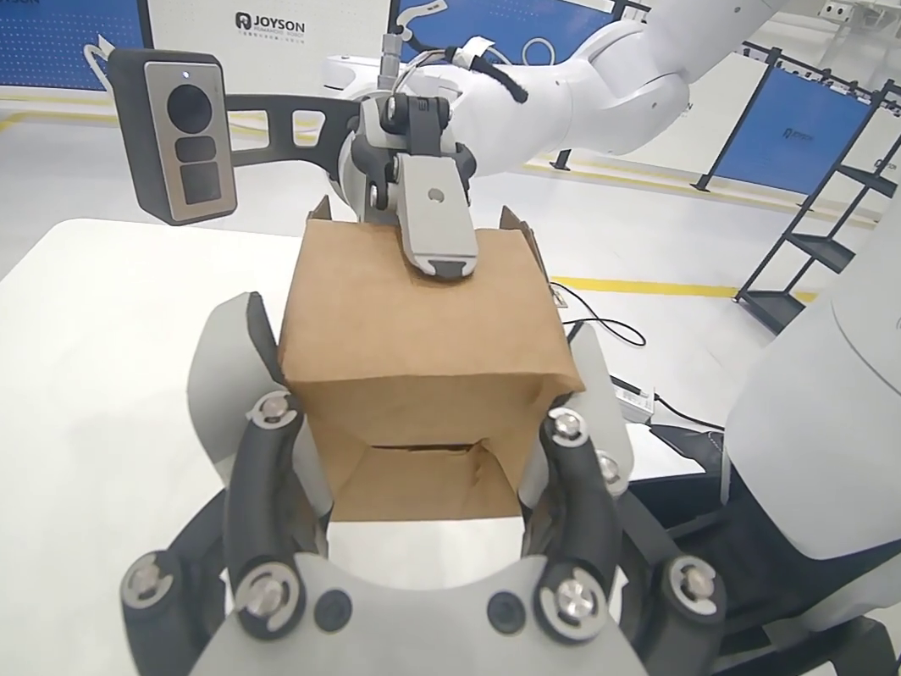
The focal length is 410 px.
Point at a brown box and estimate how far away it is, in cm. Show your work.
Location: (422, 329)
Opposite edges: (279, 365), (575, 365)
Apparent size = 575 - 279 = 296 px
Actual size: about 7.2 cm
Depth = focal length * actual size / apparent size = 410 * 7.2 / 296 = 10.0 cm
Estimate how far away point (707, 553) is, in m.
0.621
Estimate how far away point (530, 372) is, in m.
0.098
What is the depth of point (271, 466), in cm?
7.6
